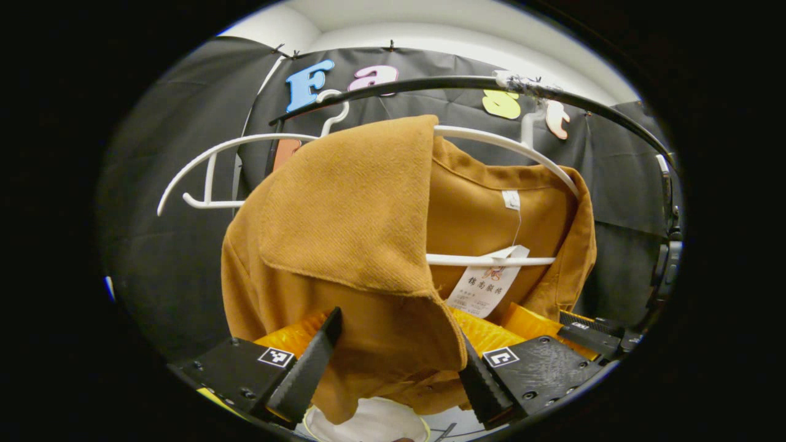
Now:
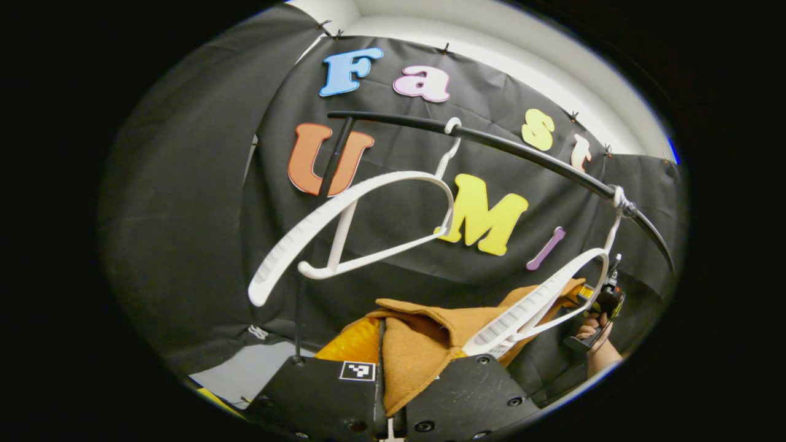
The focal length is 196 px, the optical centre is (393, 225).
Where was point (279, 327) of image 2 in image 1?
hidden
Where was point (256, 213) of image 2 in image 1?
hidden
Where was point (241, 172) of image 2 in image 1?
[230, 190]
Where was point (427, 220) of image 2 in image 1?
hidden
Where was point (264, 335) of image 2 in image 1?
hidden
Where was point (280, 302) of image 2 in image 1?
hidden
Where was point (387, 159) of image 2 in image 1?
hidden
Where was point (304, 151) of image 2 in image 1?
[279, 163]
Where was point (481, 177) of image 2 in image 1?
hidden
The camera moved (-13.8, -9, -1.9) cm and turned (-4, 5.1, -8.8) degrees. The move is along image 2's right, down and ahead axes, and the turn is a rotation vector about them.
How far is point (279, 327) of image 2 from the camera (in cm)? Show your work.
Same point in image 1: hidden, so can't triangulate
Estimated depth ≈ 76.2 cm
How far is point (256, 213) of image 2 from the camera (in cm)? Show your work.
Same point in image 1: hidden, so can't triangulate
Estimated depth ≈ 65.0 cm
